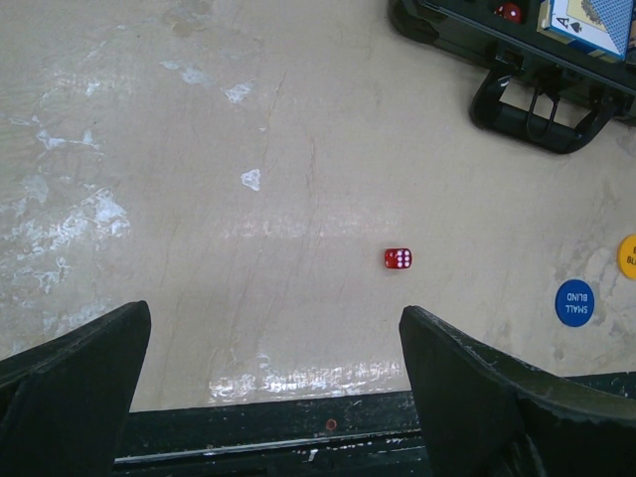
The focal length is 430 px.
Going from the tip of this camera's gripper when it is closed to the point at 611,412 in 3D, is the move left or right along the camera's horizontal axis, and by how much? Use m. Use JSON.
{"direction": "right", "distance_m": 0.055}

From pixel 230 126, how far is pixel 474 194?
23.6cm

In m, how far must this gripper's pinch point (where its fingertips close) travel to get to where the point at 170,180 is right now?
0.211

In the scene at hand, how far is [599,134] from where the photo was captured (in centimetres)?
47.0

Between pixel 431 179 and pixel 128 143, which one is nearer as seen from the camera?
pixel 128 143

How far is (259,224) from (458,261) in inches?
7.55

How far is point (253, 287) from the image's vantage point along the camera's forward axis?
1.125 ft

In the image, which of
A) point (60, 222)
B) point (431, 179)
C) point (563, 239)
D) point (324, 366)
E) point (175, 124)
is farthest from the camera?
point (563, 239)

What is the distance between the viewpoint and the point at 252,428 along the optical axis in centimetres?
34.1

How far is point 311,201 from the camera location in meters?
0.360

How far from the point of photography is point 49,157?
294mm

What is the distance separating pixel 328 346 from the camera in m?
0.363

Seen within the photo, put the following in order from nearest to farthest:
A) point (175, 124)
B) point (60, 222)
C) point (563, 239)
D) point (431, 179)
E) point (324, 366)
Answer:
1. point (60, 222)
2. point (175, 124)
3. point (324, 366)
4. point (431, 179)
5. point (563, 239)

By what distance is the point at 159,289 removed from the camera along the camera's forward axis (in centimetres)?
31.8

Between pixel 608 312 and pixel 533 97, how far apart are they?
246 millimetres

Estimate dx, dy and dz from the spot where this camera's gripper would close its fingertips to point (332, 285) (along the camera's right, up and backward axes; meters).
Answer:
(0.027, -0.015, -0.218)

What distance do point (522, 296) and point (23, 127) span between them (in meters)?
0.453

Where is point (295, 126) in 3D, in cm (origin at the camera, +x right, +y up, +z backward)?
(-1.9, 9.3, -35.6)

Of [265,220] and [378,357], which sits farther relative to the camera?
[378,357]

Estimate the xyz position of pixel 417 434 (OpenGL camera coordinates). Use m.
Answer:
(0.090, -0.178, -0.392)

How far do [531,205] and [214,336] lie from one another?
0.331 m

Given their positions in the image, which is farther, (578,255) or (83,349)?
(578,255)

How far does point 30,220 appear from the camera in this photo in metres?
0.289

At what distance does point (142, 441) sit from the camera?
1.028ft

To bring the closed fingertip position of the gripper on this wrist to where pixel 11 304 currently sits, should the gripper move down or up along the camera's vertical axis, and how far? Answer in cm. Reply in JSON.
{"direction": "down", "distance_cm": 2.1}

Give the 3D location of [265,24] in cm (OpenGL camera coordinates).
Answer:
(-4.3, 17.5, -34.8)
